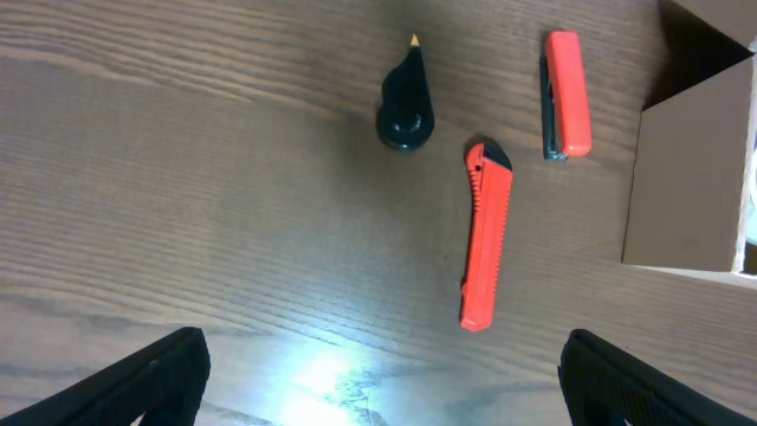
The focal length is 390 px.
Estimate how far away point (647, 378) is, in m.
0.068
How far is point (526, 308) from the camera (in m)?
0.314
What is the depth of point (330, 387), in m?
0.303
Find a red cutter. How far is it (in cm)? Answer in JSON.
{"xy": [487, 161], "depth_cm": 30.7}
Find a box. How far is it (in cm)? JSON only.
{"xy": [698, 129], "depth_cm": 26.3}
